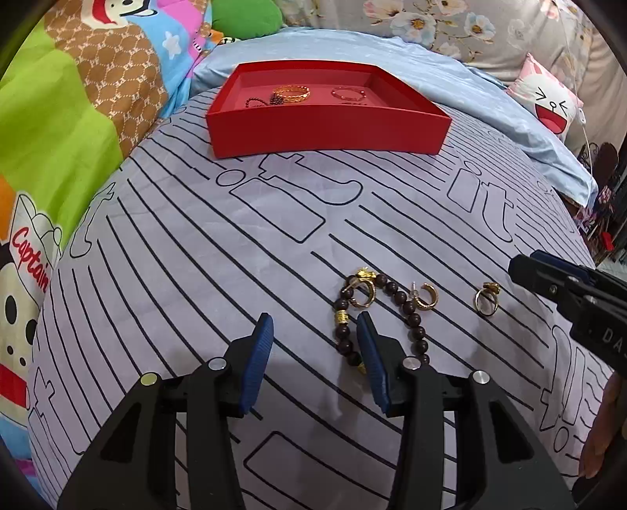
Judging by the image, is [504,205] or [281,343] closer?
[281,343]

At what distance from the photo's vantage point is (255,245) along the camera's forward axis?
0.15 metres

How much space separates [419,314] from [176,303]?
5.84 inches

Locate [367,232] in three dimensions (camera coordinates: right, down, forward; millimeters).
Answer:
(38, -15, 165)

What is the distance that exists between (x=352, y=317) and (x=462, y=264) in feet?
0.32

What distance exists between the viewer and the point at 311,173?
0.20 metres

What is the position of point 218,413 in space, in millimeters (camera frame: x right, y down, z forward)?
(-27, 45, 54)

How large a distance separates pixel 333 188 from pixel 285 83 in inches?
11.50

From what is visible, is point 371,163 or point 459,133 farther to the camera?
point 459,133

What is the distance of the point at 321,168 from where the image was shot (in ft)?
0.66

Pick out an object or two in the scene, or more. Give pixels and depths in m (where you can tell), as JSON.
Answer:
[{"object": "gold bangle", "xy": [291, 92]}, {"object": "gold ring", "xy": [486, 300]}, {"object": "red tray", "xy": [329, 126], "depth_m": 0.194}, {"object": "dark bead bracelet", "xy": [400, 310]}, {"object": "striped bedsheet", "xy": [274, 235], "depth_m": 0.158}]

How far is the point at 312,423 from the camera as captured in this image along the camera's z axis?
9.8 cm

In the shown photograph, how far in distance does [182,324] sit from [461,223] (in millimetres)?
221

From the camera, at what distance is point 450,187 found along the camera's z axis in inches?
7.92

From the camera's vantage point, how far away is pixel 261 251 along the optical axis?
0.497 ft

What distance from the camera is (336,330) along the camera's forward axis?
12.5 centimetres

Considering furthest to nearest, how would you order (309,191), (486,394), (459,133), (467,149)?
(459,133) > (467,149) > (309,191) > (486,394)

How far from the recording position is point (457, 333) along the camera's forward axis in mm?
126
